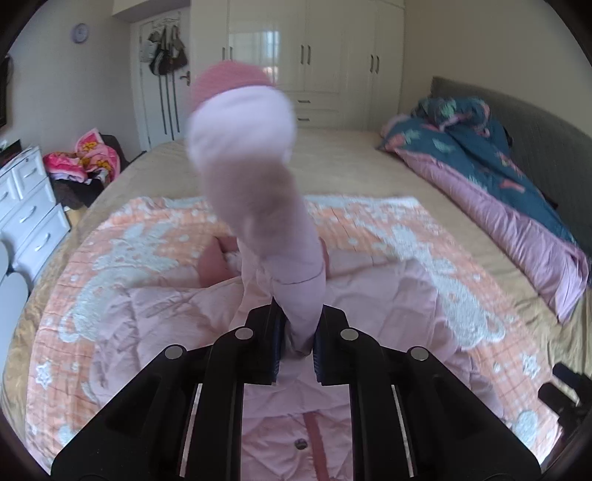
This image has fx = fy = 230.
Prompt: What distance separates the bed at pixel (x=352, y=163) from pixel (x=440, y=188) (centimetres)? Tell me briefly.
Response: approx 39.3 cm

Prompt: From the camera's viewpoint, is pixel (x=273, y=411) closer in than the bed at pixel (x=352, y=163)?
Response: yes

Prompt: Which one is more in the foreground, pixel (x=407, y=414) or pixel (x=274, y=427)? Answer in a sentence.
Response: Pretty sure it's pixel (x=407, y=414).

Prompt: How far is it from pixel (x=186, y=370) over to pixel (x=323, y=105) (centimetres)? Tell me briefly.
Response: Approximately 262.2 cm.

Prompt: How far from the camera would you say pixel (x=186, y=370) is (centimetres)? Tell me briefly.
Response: 5.9 cm, roughly.

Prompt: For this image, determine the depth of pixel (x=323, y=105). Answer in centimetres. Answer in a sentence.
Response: The camera is 220.3 cm from pixel (x=323, y=105).

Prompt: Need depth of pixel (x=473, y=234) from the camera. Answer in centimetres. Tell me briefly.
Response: Close to 54.9 cm.

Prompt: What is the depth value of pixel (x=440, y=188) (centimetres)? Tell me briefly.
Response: Approximately 77.2 cm.

